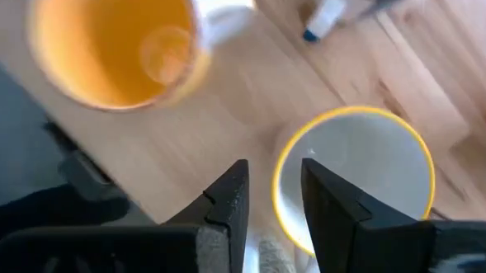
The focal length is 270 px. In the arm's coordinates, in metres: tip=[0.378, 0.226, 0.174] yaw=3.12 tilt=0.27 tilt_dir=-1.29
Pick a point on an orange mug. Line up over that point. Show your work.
Orange mug: pixel (115, 37)
Going straight down, the gripper lands at: (275, 130)
Gap right in the image ≈ -0.119 m
Gap up in the image ≈ 0.072 m
Image right, in the arm's axes = (cos(yaw), sin(yaw)) = (cos(3.12), sin(3.12)) = (-1.000, 0.022)
Image up, in the arm's axes = (-sin(yaw), cos(yaw)) = (-0.022, -1.000)
Move = gap right × image right + gap up × image up = -0.119 × (-1.000, 0.022) + 0.072 × (-0.022, -1.000) = (0.117, -0.075) m
New position = tip + move = (0.378, 0.226) + (0.117, -0.075) = (0.495, 0.151) m
Distance to move = √(0.117² + (-0.075)²) = 0.139 m
Lined up already (within 0.02 m)? 0.139 ≥ 0.02, so no
